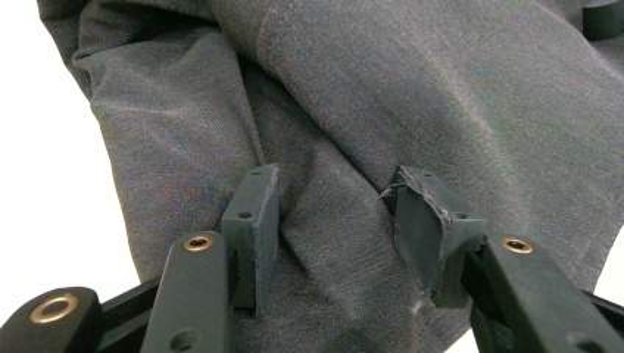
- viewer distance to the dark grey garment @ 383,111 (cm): 10
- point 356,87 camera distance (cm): 10
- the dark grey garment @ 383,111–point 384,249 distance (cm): 4
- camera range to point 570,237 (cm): 12
